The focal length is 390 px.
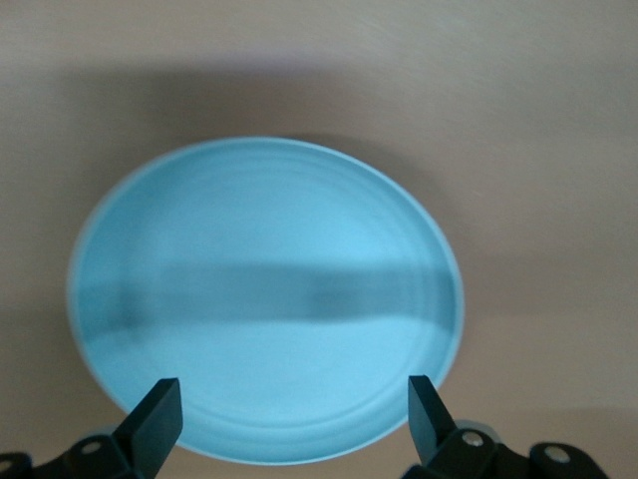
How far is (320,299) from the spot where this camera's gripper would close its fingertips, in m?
0.06

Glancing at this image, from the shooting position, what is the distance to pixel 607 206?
7.84 inches

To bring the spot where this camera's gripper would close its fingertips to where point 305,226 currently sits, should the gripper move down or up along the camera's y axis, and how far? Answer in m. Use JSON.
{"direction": "up", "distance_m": 0.068}

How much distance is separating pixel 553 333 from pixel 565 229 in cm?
6.8

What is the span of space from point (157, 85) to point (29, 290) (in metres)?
0.14

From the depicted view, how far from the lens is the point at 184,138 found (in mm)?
183

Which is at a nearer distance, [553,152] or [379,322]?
[553,152]

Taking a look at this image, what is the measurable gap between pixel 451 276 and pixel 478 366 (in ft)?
0.23

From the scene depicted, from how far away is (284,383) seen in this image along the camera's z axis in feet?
0.78

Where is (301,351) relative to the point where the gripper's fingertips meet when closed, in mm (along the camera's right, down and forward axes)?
(-1, 6, 66)

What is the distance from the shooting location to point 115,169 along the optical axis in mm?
188

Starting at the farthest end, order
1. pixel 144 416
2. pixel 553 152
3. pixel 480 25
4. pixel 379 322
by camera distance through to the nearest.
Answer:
pixel 379 322
pixel 553 152
pixel 480 25
pixel 144 416

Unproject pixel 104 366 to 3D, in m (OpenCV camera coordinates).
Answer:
(-0.125, 0.072, 0.219)

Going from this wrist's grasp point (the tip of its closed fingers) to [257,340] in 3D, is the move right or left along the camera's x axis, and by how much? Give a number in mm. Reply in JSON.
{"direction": "left", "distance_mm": 27}

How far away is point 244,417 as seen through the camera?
0.24 m

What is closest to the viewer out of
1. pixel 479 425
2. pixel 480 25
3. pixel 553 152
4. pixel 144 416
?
pixel 144 416

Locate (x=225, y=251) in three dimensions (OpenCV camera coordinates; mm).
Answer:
(-51, 6, 205)

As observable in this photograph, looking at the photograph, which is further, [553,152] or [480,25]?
[553,152]

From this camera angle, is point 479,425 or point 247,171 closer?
point 247,171

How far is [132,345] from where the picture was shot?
223 millimetres

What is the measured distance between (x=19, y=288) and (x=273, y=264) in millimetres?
143

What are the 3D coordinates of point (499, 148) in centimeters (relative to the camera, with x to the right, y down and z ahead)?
(8.7, -4.5, 18.7)

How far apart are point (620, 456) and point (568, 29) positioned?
286 millimetres

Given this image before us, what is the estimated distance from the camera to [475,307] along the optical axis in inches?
8.75

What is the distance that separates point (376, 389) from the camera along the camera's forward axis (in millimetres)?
238

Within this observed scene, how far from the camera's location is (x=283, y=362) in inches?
9.18

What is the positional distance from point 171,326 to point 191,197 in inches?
3.16
